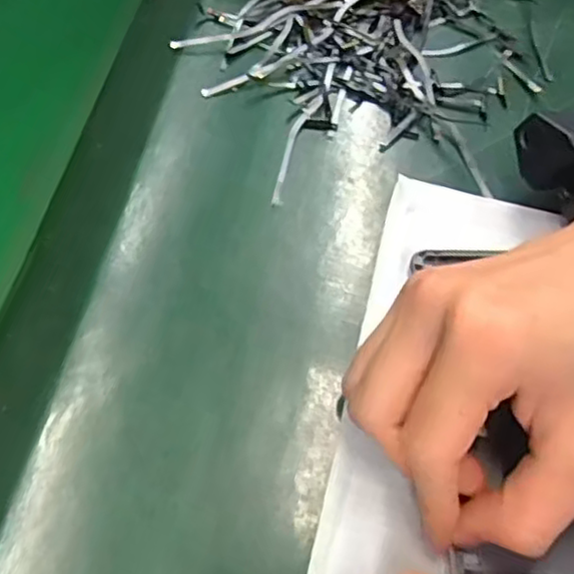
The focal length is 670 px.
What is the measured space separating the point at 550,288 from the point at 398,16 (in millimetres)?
222

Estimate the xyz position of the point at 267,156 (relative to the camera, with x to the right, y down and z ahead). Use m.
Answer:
(-0.011, -0.073, 0.357)

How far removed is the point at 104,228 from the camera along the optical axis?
327 mm

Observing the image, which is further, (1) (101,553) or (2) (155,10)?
(2) (155,10)

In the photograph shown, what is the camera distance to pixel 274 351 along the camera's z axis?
312 millimetres

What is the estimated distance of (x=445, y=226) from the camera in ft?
1.088

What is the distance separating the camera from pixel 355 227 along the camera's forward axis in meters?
0.335

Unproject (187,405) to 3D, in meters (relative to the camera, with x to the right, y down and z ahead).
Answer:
(-0.043, 0.046, 0.300)

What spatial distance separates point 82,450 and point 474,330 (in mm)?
163

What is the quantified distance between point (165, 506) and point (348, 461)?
7.4 cm

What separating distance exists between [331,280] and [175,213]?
0.085m

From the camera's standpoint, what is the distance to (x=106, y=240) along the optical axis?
324mm

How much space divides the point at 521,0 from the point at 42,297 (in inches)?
13.17

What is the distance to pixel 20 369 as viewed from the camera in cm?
29.9

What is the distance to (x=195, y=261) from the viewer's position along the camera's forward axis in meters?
0.325

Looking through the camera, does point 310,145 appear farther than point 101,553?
Yes

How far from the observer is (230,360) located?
1.014ft

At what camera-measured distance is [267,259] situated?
330 millimetres

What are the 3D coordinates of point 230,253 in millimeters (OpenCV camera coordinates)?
(-28, -19, 330)

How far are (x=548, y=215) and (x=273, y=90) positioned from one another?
0.521 feet
